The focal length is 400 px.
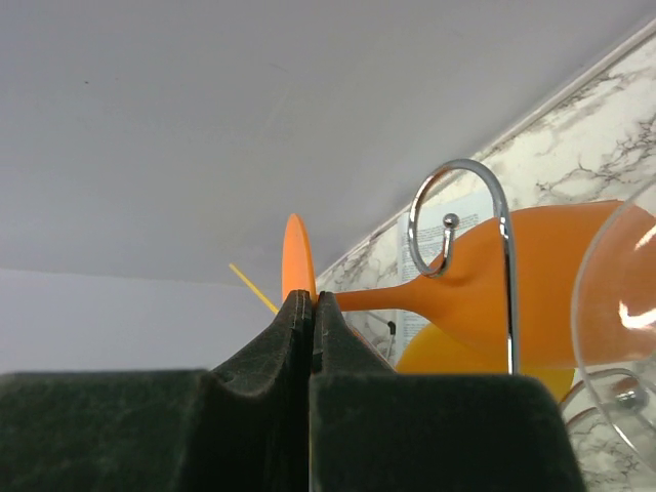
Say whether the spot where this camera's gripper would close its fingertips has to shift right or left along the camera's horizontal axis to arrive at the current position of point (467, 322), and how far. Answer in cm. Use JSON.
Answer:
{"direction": "right", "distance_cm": 6.4}

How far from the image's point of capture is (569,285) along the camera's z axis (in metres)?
0.164

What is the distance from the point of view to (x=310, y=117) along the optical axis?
48.9 centimetres

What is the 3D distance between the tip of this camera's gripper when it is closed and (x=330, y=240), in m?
0.675

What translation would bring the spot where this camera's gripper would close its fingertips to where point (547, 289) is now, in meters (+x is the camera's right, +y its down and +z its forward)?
(0.095, -0.003, 0.014)

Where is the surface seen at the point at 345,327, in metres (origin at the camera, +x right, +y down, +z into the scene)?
(0.004, 0.020, 0.105)

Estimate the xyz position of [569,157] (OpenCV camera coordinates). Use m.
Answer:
(0.277, -0.106, 0.462)

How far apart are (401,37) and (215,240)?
504 millimetres

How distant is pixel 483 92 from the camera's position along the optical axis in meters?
0.485

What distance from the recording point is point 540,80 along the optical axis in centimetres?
47.6

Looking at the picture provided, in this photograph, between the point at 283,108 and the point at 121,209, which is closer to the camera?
the point at 283,108

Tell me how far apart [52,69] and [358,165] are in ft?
1.241

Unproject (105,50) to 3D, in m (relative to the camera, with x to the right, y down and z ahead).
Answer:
(-0.212, -0.186, 0.372)

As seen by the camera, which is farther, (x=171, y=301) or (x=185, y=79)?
(x=171, y=301)

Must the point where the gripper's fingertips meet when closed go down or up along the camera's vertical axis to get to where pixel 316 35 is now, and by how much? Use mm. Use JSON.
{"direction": "up", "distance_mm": 228}

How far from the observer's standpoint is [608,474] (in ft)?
1.250

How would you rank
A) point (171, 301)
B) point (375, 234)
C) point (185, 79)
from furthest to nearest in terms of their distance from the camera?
point (171, 301)
point (375, 234)
point (185, 79)

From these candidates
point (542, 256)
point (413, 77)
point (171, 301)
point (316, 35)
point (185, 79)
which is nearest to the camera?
point (542, 256)

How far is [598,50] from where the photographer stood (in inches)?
17.47

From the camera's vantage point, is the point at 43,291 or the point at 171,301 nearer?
the point at 43,291

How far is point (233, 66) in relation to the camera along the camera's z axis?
1.340 ft

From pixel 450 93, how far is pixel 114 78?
0.371 metres

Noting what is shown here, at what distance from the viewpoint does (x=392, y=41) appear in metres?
0.405

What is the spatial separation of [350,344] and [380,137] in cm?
48.8

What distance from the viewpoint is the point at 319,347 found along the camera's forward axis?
9.0 cm

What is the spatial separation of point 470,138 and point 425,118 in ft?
0.298

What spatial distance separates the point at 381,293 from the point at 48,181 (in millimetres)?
560
